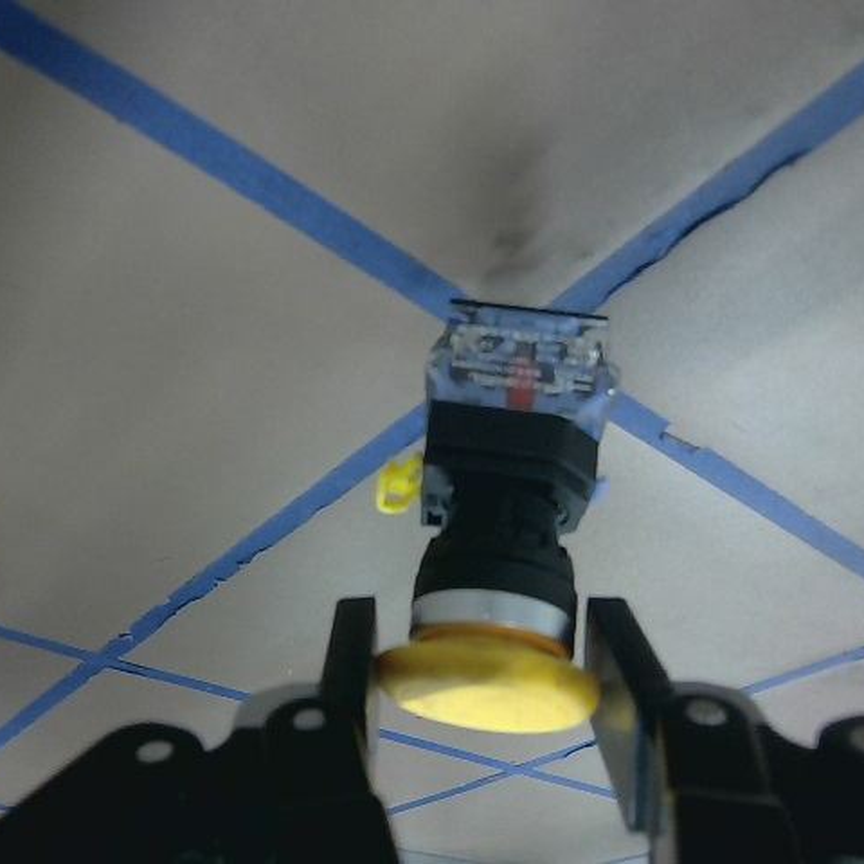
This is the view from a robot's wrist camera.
Work out how far the cap near x=483, y=684 is from the camera's viewpoint. Answer in mm. ~133 mm
